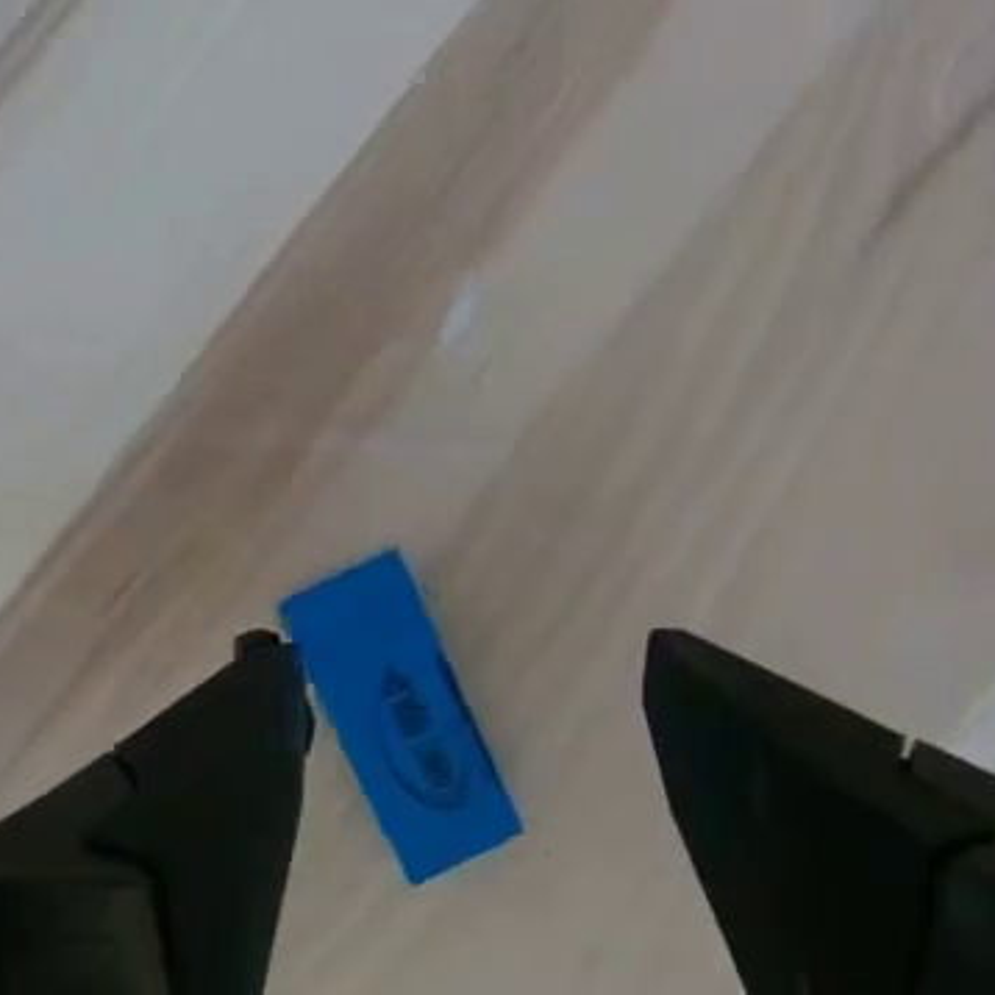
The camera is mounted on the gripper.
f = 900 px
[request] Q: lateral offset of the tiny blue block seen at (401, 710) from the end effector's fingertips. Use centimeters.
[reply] Estimate: 0.8 centimetres to the left.
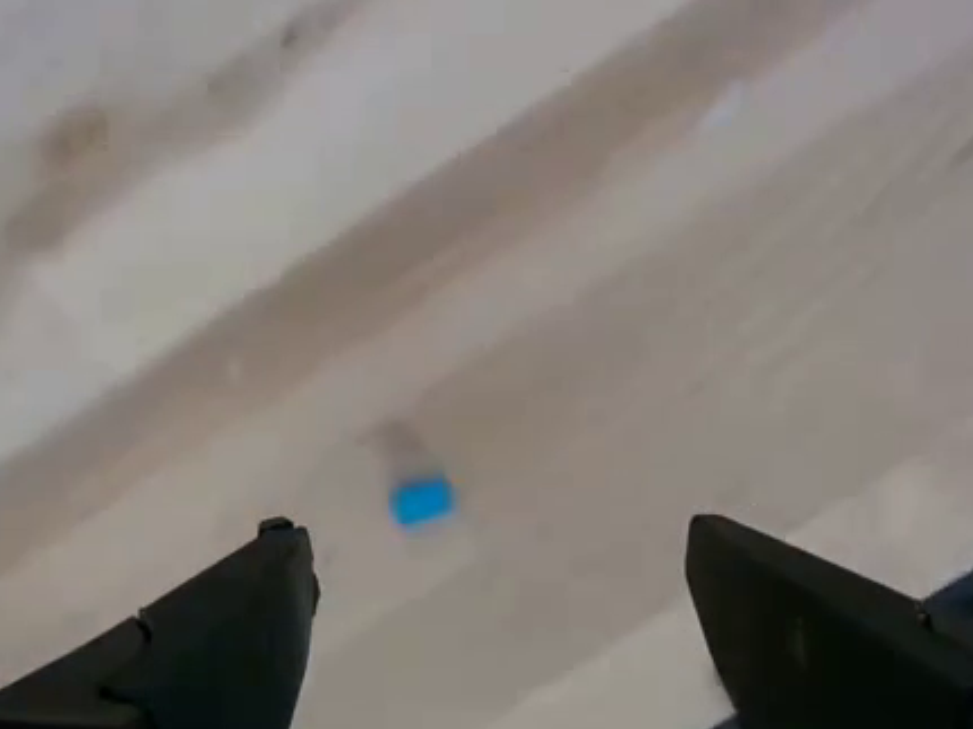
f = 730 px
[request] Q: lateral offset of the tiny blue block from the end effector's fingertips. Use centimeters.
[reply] Estimate: 1.2 centimetres to the left.
